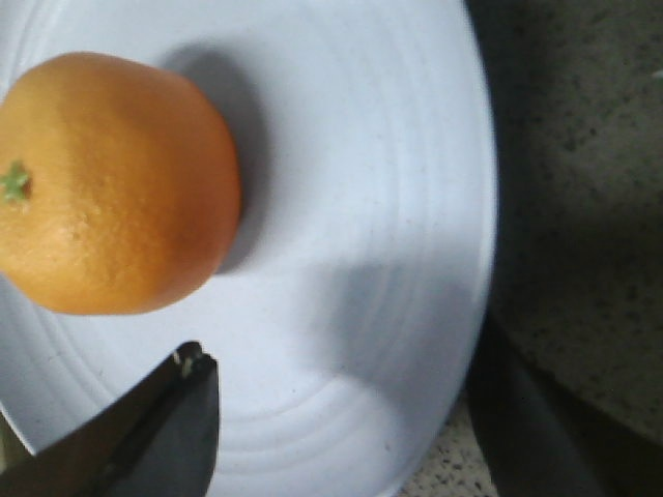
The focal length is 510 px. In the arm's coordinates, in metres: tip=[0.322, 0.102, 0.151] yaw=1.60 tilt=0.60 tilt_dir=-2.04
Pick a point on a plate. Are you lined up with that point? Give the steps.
Plate: pixel (339, 315)
Going straight down, the gripper lands at: (386, 348)
Gap right in the image: about -0.019 m
Gap up in the image: about 0.006 m
Image right, in the arm's axes = (cos(yaw), sin(yaw)) = (cos(1.60), sin(1.60)) = (-0.029, 1.000)
Image up, in the arm's axes = (-sin(yaw), cos(yaw)) = (-1.000, -0.029)
Move = gap right * image right + gap up * image up = -0.019 * (-0.029, 1.000) + 0.006 * (-1.000, -0.029) = (-0.005, -0.019) m
Goal = tip + move = (0.322, 0.102) + (-0.005, -0.019) = (0.317, 0.083) m
Distance to move = sqrt((-0.005)^2 + (-0.019)^2) = 0.01965 m
Lined up (within 0.02 m)? 0.01965 < 0.02, so yes
